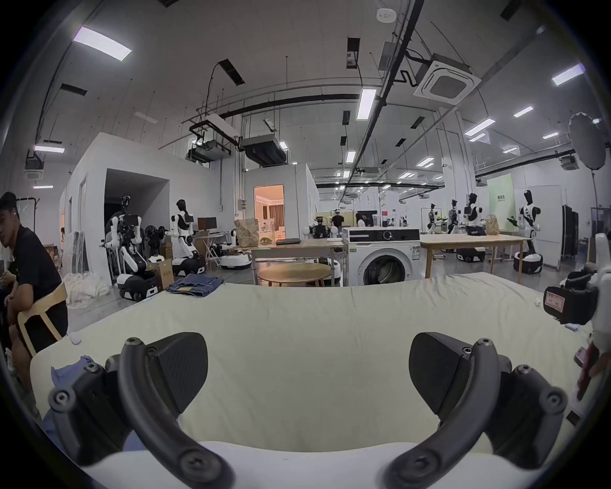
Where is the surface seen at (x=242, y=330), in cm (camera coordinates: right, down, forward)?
(-19.9, 26.9, 50.5)

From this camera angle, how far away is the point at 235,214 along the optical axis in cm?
577.2

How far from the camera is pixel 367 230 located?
1.283 metres

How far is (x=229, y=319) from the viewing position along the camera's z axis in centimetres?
56.9

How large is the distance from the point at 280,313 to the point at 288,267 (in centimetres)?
133.3

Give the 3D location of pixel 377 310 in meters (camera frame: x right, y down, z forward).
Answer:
(0.265, 0.243, 0.609)

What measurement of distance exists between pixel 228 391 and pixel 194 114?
719.5 centimetres

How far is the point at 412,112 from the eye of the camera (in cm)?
502.7

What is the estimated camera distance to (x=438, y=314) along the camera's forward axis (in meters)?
0.498

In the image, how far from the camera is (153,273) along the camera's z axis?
81.68 inches

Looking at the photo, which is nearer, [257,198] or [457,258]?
[457,258]

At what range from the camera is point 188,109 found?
4169mm

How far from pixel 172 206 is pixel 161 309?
461.3cm

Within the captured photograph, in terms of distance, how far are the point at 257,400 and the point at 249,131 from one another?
7239 mm

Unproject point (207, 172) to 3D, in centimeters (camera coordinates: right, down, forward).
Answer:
(-337.2, -247.2, 530.1)

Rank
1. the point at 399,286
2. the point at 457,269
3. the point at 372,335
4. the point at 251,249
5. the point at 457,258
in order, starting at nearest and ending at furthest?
the point at 372,335 → the point at 399,286 → the point at 251,249 → the point at 457,269 → the point at 457,258

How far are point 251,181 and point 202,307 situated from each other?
21.144 ft

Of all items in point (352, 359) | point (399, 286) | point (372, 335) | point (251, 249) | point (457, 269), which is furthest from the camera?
point (457, 269)

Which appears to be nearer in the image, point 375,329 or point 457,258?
point 375,329

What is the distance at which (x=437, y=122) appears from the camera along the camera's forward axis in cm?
398.5

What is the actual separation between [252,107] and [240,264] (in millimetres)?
3571

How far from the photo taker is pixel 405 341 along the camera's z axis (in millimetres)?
401
